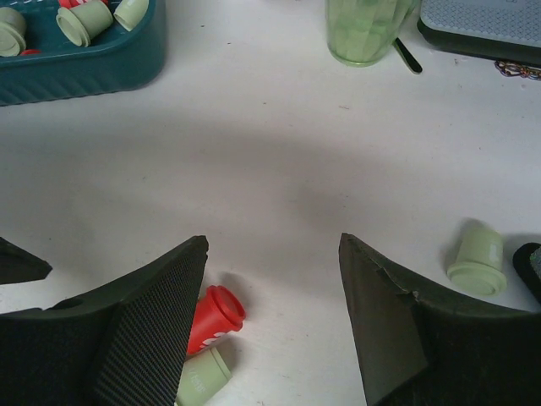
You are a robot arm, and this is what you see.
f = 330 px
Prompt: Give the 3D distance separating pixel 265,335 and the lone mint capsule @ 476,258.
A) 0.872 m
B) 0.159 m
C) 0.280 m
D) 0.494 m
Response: B

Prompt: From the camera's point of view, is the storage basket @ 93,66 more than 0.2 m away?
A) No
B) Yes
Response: B

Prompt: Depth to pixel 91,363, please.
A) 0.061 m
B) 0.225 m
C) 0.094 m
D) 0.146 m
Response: A

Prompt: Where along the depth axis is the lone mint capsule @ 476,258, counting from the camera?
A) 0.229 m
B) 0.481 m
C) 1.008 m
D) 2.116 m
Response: A

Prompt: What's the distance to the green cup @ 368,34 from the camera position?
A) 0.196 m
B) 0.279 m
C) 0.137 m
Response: B

